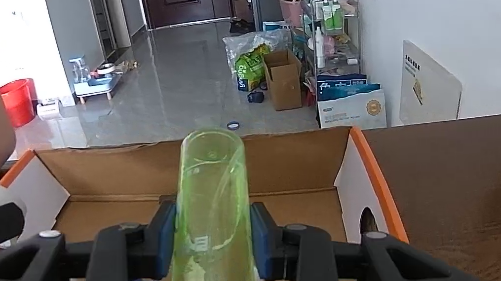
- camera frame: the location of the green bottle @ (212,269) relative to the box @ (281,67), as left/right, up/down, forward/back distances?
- left: 38.0 centimetres; down: 36.3 centimetres; back: 190.4 centimetres
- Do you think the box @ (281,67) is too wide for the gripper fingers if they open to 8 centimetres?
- yes
